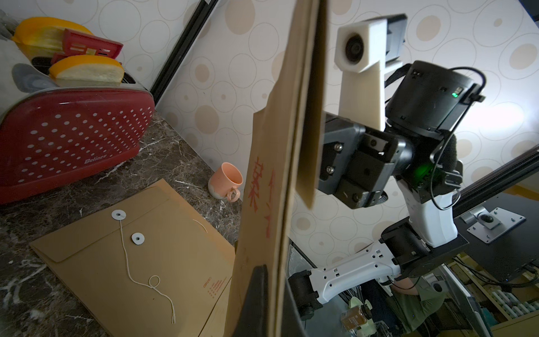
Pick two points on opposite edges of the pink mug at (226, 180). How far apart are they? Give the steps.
True size ≈ 11.7 cm
Edge pixels: (221, 199), (231, 164)
Apparent size = √((231 − 221)² + (199 − 164)²) = 36 px
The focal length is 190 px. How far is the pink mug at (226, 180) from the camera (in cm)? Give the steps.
Distance = focal length × true size / apparent size = 190 × 11.7 / 36 = 61.8 cm
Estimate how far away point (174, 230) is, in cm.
45.4
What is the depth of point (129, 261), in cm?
35.0
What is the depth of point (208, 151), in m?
0.789
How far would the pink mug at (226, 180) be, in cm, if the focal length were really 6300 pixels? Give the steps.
Distance = focal length × true size / apparent size = 6300 × 11.7 / 36 = 2047.5 cm
